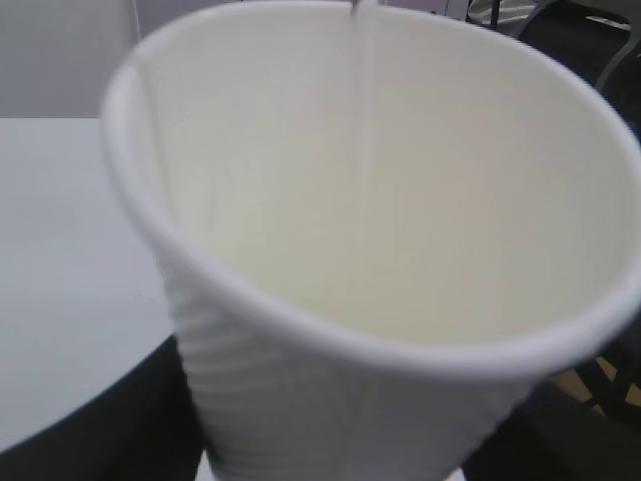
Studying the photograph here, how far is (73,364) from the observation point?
32.1 cm

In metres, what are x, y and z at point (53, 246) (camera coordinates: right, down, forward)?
(-0.222, 0.018, 0.413)

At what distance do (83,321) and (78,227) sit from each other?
0.376 feet

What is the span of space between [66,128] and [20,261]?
0.780 ft

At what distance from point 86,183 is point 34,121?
0.165 metres

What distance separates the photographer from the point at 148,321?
353 mm

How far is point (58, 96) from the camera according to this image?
25.98 inches

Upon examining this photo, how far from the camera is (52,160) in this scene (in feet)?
1.705

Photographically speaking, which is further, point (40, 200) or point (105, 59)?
point (105, 59)

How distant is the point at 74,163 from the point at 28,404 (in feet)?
0.955

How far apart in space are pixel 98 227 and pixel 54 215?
0.046 metres

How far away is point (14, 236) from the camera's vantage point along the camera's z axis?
0.417m

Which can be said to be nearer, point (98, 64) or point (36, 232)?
point (36, 232)

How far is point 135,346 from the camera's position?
335mm

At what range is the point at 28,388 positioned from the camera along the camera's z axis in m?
0.304

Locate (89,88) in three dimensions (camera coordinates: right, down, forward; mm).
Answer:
(-309, -181, 665)

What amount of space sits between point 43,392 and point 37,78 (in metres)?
0.490

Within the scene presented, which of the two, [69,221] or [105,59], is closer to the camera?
[69,221]

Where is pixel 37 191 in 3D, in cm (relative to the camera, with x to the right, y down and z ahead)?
(-26.9, -3.1, 47.3)

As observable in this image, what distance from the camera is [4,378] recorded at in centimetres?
30.8

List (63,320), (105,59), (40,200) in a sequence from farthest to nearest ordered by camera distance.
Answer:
(105,59), (40,200), (63,320)

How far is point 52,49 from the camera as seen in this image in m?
0.631

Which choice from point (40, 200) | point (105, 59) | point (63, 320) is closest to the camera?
point (63, 320)
